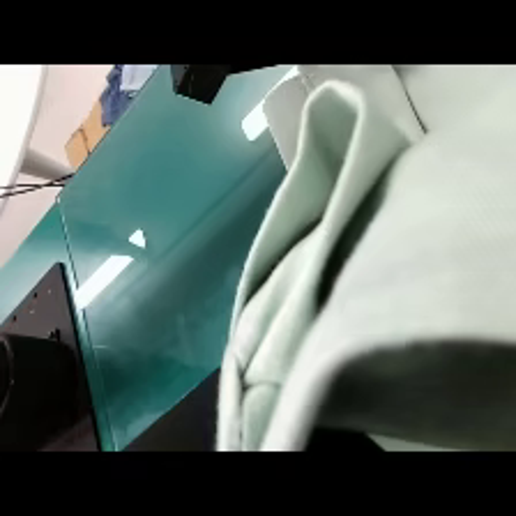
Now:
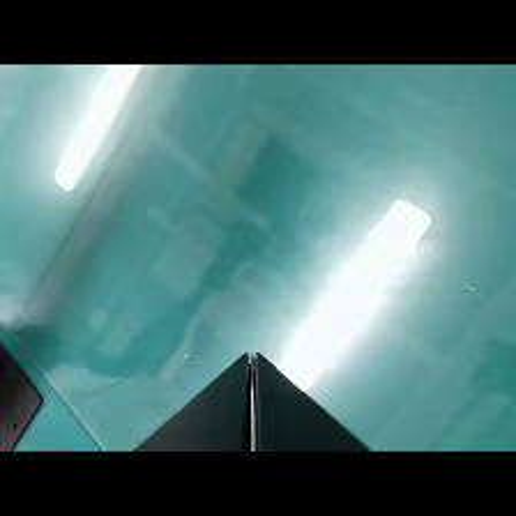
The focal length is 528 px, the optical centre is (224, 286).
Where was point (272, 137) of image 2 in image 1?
out of view
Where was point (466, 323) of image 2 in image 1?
out of view
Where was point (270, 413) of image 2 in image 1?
on the gripper
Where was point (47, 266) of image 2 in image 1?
[163, 319]
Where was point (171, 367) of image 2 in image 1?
out of view
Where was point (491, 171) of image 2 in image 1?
out of view
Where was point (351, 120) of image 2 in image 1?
out of view
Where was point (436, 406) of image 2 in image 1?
out of view
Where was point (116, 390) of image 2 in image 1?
out of view
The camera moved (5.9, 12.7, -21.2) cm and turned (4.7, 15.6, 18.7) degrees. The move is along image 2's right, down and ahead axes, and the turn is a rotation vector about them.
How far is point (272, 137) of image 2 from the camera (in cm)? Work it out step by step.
In image 1: out of view, so can't triangulate
Estimated depth ≈ 49.7 cm
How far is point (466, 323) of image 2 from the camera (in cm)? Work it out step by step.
In image 1: out of view, so can't triangulate
Estimated depth ≈ 40.5 cm
